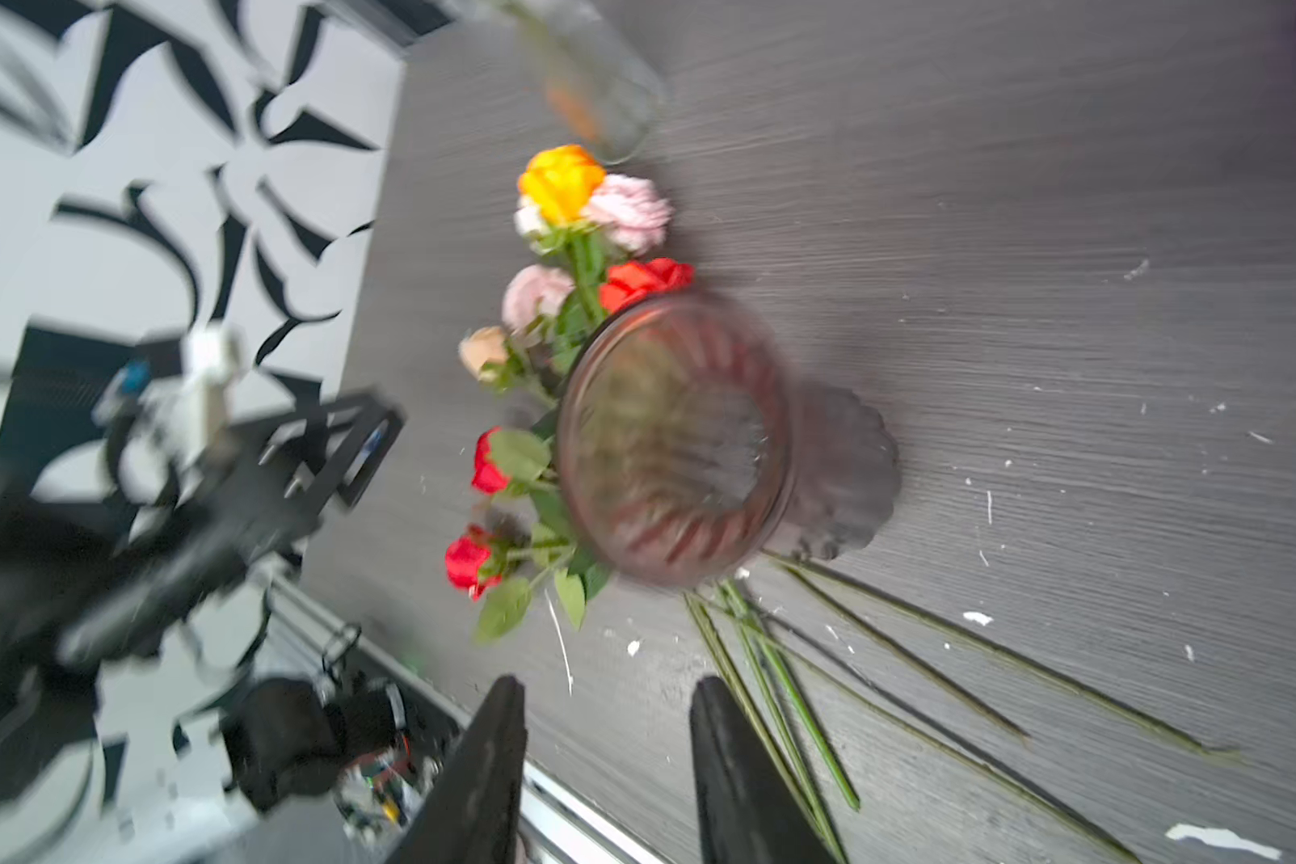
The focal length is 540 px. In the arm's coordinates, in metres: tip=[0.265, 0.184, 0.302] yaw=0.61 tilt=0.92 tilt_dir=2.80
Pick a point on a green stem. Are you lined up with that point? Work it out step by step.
Green stem: pixel (901, 606)
Where the gripper would land if it went straight down: (907, 578)
Error right in the image ≈ -0.004 m
Error up in the image ≈ -0.014 m
Image right, in the arm's axes = (cos(yaw), sin(yaw)) = (cos(0.61), sin(0.61)) = (0.820, 0.573)
Image up, in the arm's axes = (-sin(yaw), cos(yaw)) = (-0.573, 0.820)
Move = error right × image right + error up × image up = -0.004 × (0.820, 0.573) + (-0.014) × (-0.573, 0.820) = (0.005, -0.014) m
New position = tip + move = (0.265, 0.184) + (0.005, -0.014) = (0.270, 0.170) m
Length of the move = √(0.005² + (-0.014)²) = 0.015 m
Lined up (within 0.02 m)? 0.015 < 0.02, so yes
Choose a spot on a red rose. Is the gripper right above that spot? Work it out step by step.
Red rose: pixel (492, 482)
Where the gripper would land if it went straight down: (907, 578)
Error right in the image ≈ -0.309 m
Error up in the image ≈ 0.066 m
Image right, in the arm's axes = (cos(yaw), sin(yaw)) = (cos(0.61), sin(0.61)) = (0.820, 0.573)
Image up, in the arm's axes = (-sin(yaw), cos(yaw)) = (-0.573, 0.820)
Move = error right × image right + error up × image up = -0.309 × (0.820, 0.573) + 0.066 × (-0.573, 0.820) = (-0.291, -0.123) m
New position = tip + move = (0.265, 0.184) + (-0.291, -0.123) = (-0.026, 0.061) m
Length of the move = √((-0.291)² + (-0.123)²) = 0.316 m
Lined up (within 0.02 m)? 0.316 ≥ 0.02, so no
